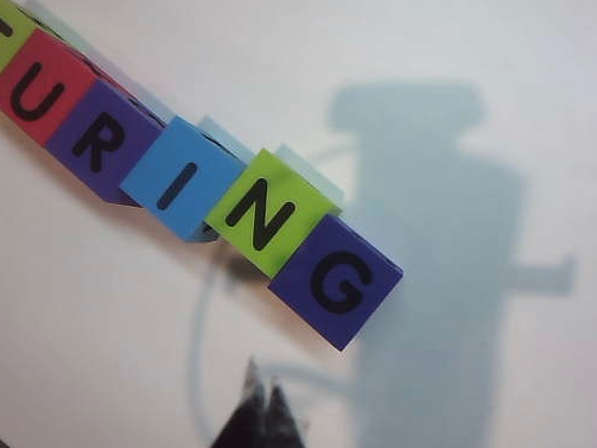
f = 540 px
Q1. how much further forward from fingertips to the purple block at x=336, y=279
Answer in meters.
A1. About 0.146 meters

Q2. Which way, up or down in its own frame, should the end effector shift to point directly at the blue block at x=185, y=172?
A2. Down

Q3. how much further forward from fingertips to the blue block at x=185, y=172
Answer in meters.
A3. About 0.189 meters

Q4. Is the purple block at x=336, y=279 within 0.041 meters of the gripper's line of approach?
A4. No

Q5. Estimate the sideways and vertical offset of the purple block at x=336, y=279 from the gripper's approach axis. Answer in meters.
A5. Right by 0.016 meters; down by 0.102 meters

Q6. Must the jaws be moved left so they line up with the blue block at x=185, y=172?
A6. Yes

